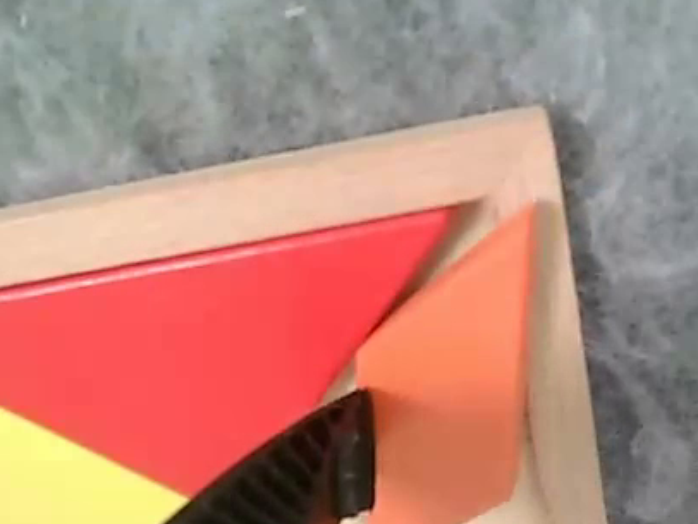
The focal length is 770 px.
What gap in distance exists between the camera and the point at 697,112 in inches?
4.26

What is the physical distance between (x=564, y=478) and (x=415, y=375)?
3.3 centimetres

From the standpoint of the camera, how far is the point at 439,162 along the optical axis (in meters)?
0.107

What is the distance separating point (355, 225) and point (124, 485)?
6.5cm

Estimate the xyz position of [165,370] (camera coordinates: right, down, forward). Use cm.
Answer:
(-2.9, 1.7, 12.8)

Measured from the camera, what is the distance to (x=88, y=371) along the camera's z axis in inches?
5.12

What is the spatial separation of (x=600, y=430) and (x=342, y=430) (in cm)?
4.9

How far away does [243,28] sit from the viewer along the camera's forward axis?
0.112 m

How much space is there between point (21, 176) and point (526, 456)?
94 mm

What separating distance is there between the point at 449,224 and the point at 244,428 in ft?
0.166

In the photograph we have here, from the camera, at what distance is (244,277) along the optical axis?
0.119 m

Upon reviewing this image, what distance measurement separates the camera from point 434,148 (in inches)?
4.18

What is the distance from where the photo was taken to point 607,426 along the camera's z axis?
0.132 meters

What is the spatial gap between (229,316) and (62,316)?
26 millimetres

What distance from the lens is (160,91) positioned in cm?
11.7

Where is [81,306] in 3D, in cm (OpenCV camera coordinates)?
(-4.0, 0.7, 12.4)

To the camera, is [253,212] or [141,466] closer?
[253,212]

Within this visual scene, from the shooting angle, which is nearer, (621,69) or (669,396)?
(621,69)

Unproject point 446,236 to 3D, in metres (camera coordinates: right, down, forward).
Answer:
(0.014, -0.004, 0.114)

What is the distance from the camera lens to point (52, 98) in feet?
0.394
